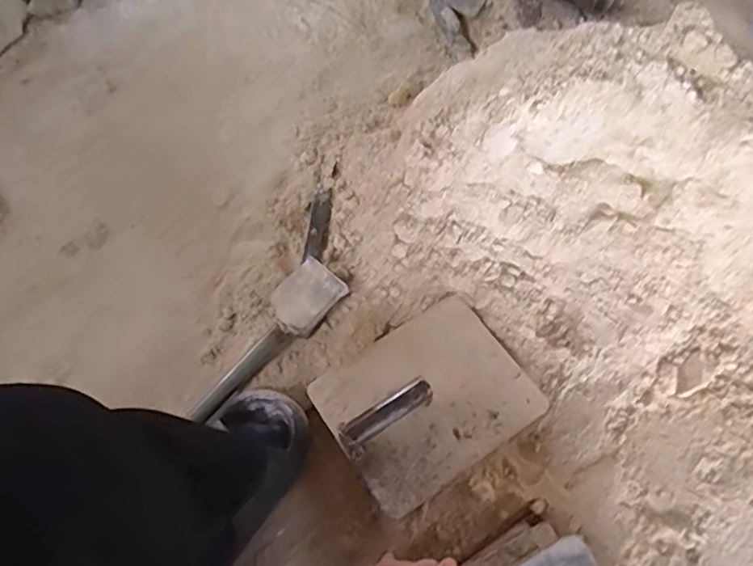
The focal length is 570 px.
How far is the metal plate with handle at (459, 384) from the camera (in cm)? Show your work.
Edges: (344, 452), (503, 347)
Physical size ≈ 19.7 cm
Size in pixels = √((503 - 344)² + (452 - 347)²) = 191 px
Distance from the camera = focal length × physical size / size in pixels = 570 × 19.7 / 191 = 58.8 cm
